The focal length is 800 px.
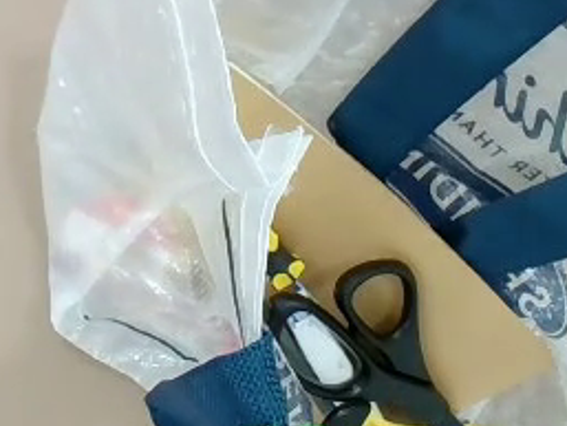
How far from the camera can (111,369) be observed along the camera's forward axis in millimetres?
409

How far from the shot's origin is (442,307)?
1.199 feet

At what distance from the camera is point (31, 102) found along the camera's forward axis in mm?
401

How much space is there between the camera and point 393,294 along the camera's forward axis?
1.187ft

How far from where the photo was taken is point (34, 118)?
0.401 metres

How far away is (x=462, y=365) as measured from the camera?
374 mm

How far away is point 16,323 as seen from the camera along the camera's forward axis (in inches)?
15.63

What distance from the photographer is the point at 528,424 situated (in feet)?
1.452

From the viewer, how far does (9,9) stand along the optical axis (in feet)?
1.308
